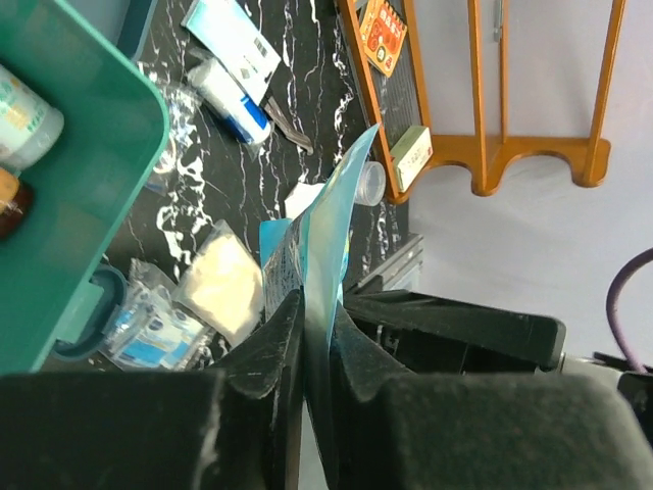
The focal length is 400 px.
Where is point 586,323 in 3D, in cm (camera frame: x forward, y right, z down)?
(74.3, 50.2, 14.1)

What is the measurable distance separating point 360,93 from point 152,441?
586mm

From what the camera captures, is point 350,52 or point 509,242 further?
point 509,242

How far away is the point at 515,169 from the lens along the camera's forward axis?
710 millimetres

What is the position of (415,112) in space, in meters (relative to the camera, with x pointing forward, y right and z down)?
(0.711, 0.172, -0.241)

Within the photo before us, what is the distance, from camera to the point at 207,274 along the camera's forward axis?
0.374m

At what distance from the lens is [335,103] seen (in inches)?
20.65

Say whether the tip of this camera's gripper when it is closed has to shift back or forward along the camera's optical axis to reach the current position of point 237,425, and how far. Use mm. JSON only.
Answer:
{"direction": "back", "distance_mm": 108}

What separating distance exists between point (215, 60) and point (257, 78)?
6.2cm

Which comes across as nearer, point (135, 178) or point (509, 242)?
point (135, 178)

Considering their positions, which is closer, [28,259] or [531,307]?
[28,259]

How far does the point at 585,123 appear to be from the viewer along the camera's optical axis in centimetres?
61.0

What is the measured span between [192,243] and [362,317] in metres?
0.219

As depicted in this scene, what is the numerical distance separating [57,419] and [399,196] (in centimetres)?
65.9

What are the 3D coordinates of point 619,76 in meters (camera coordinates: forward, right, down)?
(0.590, 0.449, -0.256)

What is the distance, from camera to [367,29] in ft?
1.730

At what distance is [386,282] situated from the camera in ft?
2.503

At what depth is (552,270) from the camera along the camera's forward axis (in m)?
0.742

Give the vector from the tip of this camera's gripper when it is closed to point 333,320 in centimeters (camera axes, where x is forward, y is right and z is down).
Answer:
(-4.2, 0.6, 0.0)

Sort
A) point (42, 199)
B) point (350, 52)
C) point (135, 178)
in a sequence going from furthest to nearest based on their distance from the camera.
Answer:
point (350, 52) > point (42, 199) > point (135, 178)

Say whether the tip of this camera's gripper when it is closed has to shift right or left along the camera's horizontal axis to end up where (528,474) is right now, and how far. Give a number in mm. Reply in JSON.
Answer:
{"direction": "right", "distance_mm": 17}

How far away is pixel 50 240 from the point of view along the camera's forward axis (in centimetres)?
20.3

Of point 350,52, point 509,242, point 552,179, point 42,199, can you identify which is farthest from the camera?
point 509,242

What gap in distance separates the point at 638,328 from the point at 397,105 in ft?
1.817

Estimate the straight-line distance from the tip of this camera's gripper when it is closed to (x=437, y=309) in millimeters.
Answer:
88

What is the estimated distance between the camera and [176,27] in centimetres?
32.2

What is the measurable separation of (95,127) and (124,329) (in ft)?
0.541
